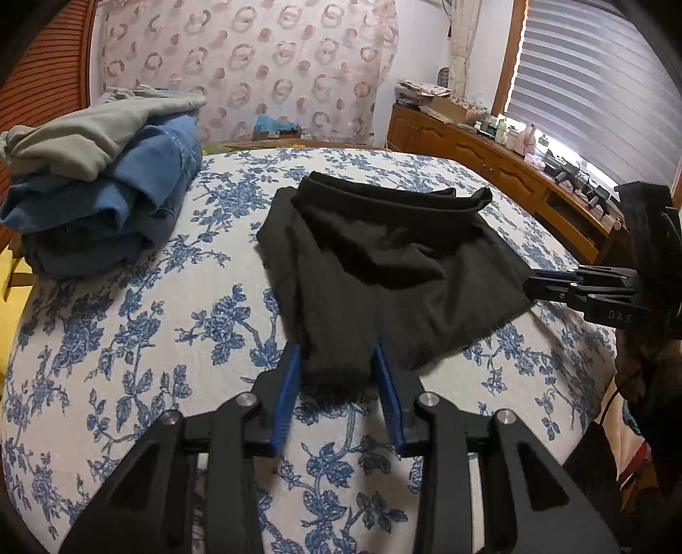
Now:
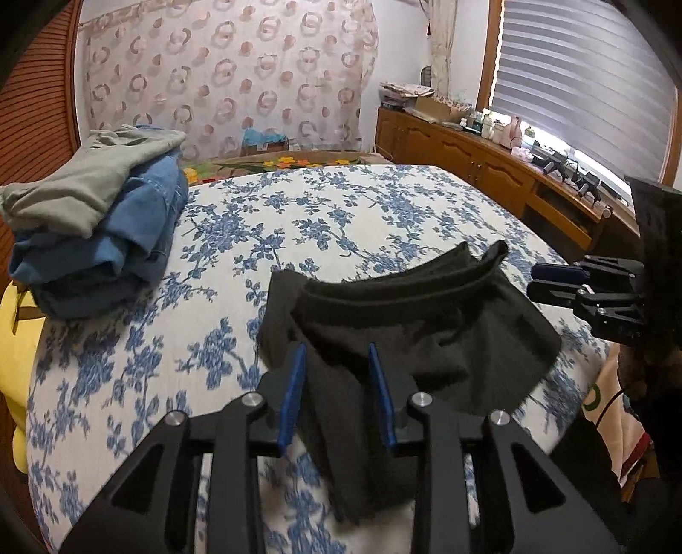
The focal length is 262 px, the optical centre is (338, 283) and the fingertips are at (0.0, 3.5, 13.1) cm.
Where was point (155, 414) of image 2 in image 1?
[147, 391]
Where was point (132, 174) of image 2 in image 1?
[149, 122]
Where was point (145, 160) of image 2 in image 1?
[164, 113]
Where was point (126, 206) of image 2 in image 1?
[139, 153]
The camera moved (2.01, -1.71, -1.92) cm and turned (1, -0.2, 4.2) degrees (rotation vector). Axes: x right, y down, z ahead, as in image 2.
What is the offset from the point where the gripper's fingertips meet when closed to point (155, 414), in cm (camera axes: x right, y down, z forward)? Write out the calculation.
Match in image 1: (147, 391)
Lens distortion: too large to triangulate
Depth by eye ≈ 11.8 cm
Right of the camera ≈ -11.4 cm
Down from the camera ≈ 8.2 cm
Offset = (right, down, depth) - fingertips = (-11.4, 8.2, 11.8) - (0.0, 3.5, 13.1) = (-11.4, 4.7, -1.3) cm
Between the fingers? no
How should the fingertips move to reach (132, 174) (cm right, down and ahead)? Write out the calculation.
Match in image 1: (149, 122)
Lens distortion: too large to triangulate
Depth by eye ≈ 15.1 cm
Right of the camera ≈ -17.0 cm
Down from the camera ≈ -8.9 cm
Offset = (right, down, depth) - fingertips = (-17.0, -8.9, 15.1) - (0.0, 3.5, 13.1) = (-17.0, -12.4, 2.0) cm
Between the fingers? no
